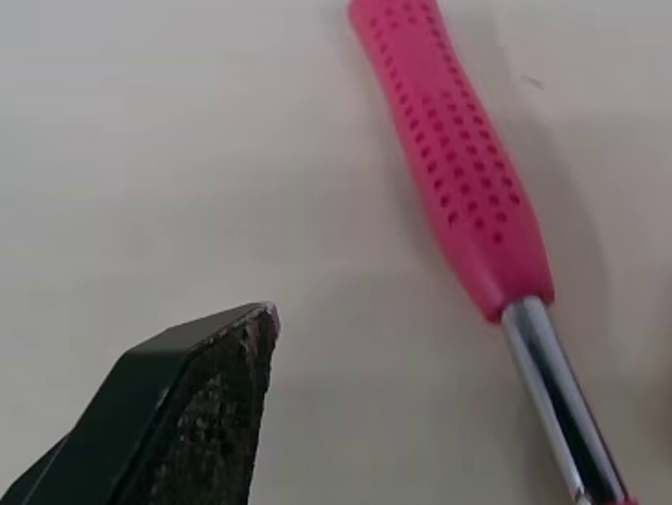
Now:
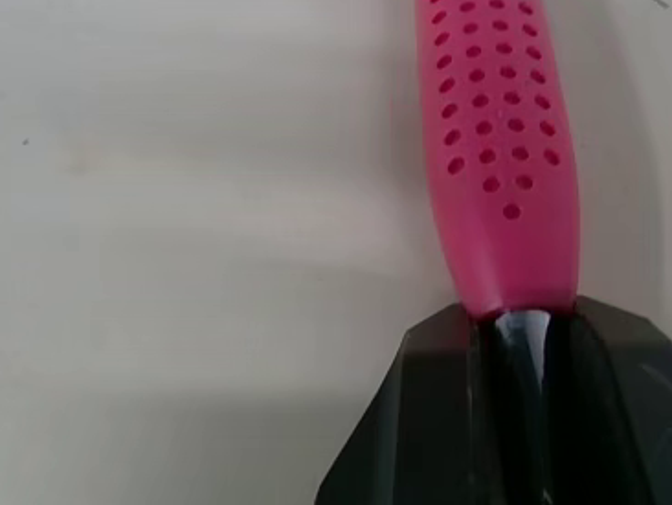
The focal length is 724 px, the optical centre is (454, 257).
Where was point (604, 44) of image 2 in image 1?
[507, 115]
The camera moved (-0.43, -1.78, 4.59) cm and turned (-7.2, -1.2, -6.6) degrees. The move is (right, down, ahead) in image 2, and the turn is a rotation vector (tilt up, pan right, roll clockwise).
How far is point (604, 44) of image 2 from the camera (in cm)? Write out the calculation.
Same point in image 1: (507, 115)
Lens distortion: small
Without the rotation = (507, 115) rotated by (7.2, 1.2, 6.6) degrees = (546, 26)
Parallax in x = 546 − 604 = -58 px
Pixels from centre = 546 − 454 = 92 px
Depth = (focal length × move right − pixels from centre × move ahead) ÷ parallax = (724 × (-0.43) − 92 × 4.59) ÷ (-58) = (-311.32 − 422.28) ÷ (-58) = -733.6 ÷ (-58) = 12.6 cm
